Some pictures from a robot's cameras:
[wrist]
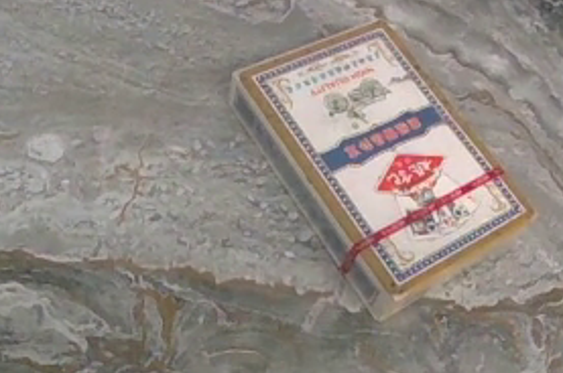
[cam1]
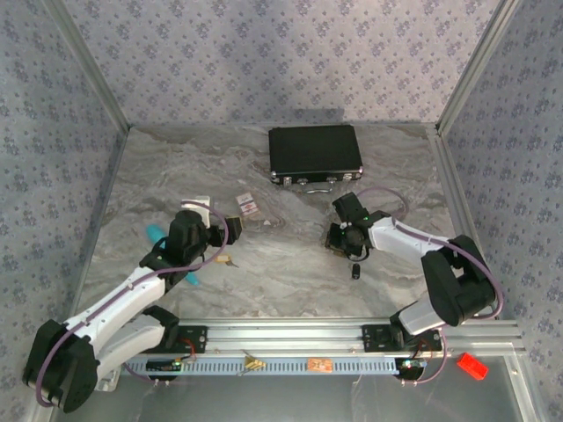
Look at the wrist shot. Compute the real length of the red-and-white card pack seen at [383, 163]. 8.9 cm
